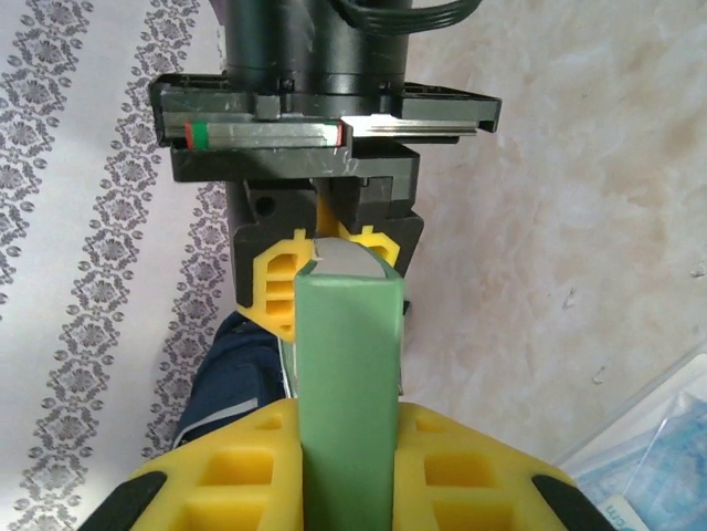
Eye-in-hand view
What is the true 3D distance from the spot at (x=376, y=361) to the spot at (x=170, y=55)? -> About 75.1 centimetres apart.
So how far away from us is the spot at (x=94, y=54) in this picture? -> I'd say 60.9 centimetres.
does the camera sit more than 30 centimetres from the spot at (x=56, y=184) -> yes
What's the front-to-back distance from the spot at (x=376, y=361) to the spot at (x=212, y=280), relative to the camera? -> Depth difference is 62.0 centimetres.
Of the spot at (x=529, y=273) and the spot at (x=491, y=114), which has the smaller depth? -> It's the spot at (x=491, y=114).
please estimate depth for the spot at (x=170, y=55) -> Somewhere near 67.2 centimetres.
